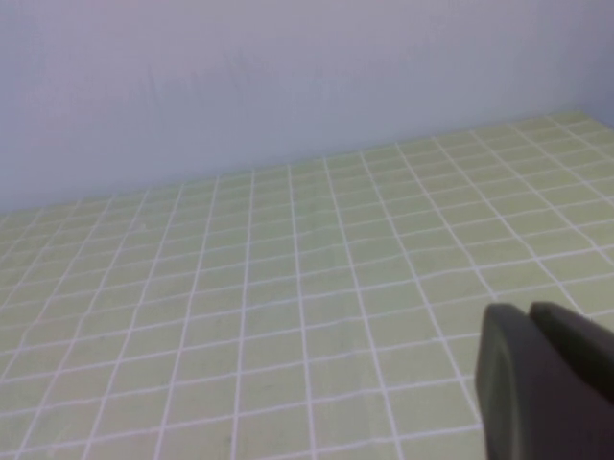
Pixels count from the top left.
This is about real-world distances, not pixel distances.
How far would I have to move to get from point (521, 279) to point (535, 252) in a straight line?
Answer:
41 millimetres
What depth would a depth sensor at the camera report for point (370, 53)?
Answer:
694 millimetres
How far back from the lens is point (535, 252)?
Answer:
484 millimetres
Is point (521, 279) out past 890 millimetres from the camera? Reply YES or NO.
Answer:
NO
